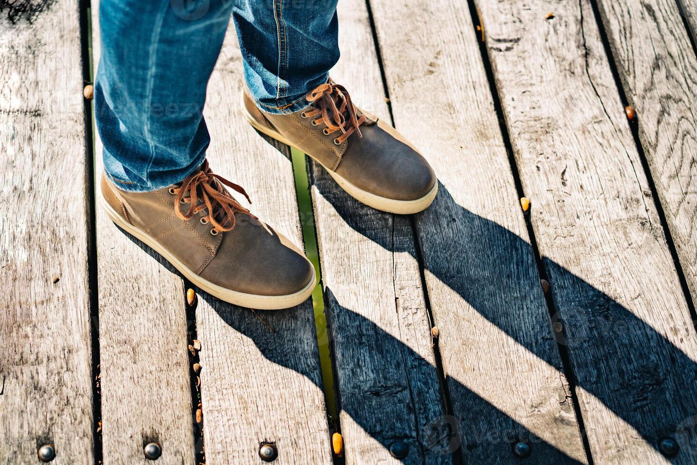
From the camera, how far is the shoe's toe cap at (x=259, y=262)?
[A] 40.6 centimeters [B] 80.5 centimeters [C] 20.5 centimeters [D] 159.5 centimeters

[B] 80.5 centimeters

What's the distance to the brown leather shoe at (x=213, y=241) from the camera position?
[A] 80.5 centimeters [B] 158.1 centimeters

[A] 80.5 centimeters

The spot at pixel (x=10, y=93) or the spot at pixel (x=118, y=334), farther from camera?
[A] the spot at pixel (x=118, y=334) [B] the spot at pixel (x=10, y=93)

[B] the spot at pixel (x=10, y=93)

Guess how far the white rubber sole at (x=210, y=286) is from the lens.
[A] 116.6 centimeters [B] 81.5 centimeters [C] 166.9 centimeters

[B] 81.5 centimeters

